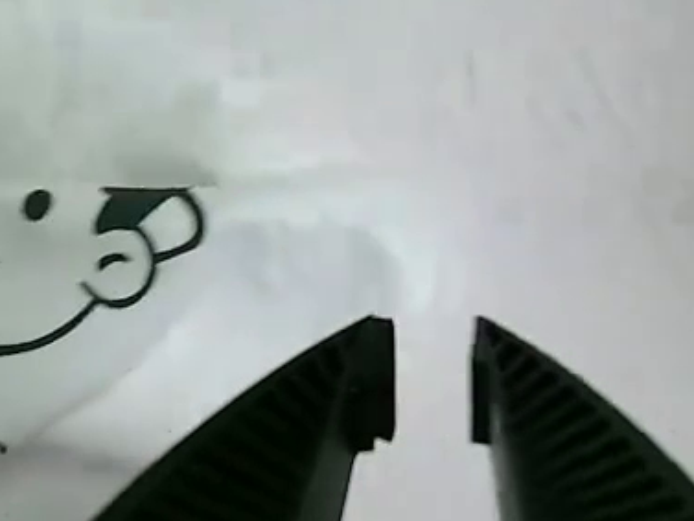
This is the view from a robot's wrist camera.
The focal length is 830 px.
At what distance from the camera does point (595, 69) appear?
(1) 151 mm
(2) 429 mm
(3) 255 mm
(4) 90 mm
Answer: 3
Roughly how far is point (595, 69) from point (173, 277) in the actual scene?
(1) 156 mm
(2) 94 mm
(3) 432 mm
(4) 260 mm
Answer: 1
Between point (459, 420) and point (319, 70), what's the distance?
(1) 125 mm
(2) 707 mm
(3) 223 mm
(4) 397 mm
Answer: 1
